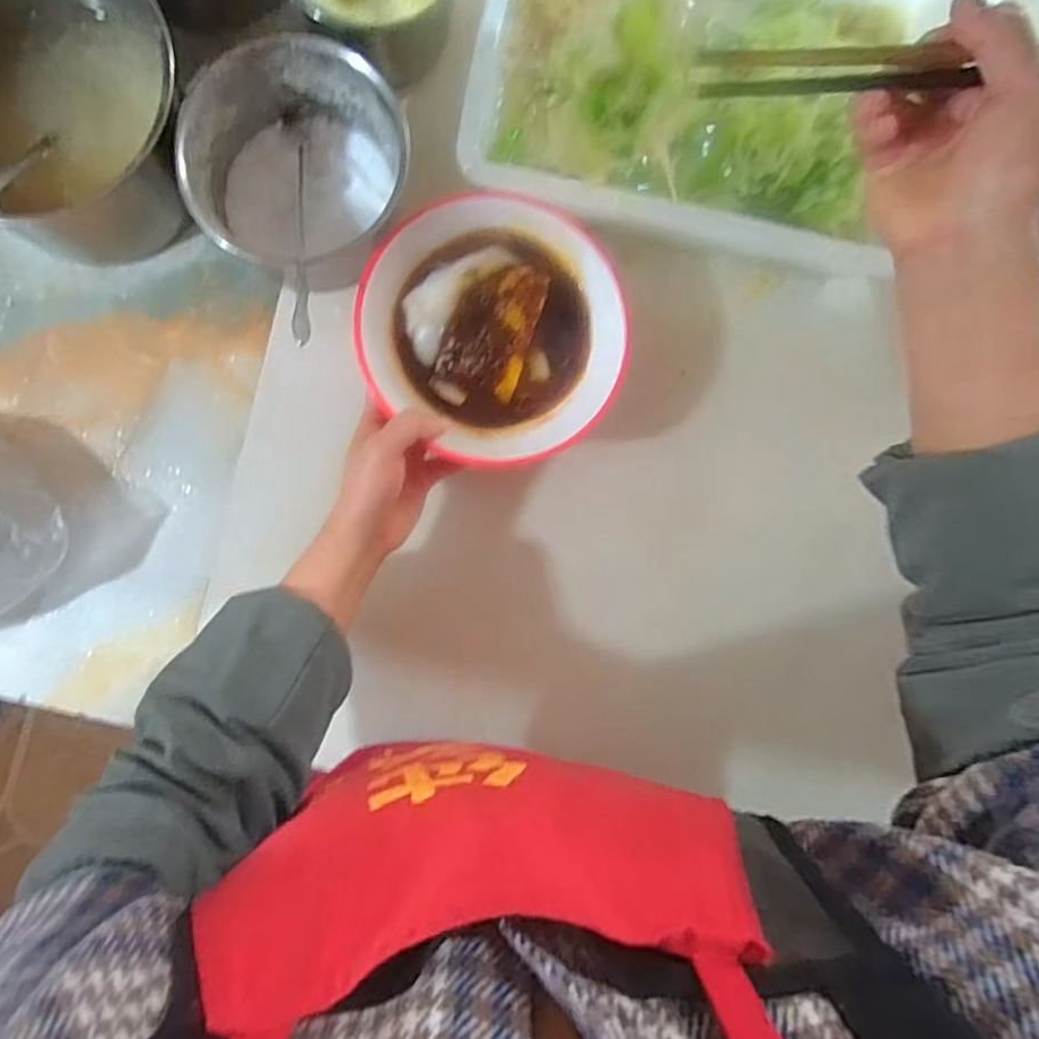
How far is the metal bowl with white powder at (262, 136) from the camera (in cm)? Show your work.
Edge pixels: (291, 32), (291, 285)
Actual span ~ 19.6 cm
Span in the image = 285 - 32 = 253 px
Focal length ~ 670 px
Depth = focal length * actual span / span in the image = 670 * 19.6 / 253 = 51.9 cm
